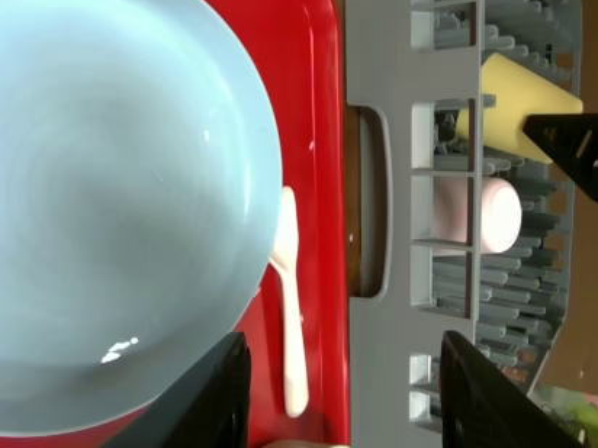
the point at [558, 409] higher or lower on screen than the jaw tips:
lower
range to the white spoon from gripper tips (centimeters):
19.7
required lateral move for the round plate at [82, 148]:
left
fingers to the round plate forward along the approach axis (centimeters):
10.6
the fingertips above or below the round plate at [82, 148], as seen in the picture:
below
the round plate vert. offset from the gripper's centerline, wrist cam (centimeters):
up by 0.3
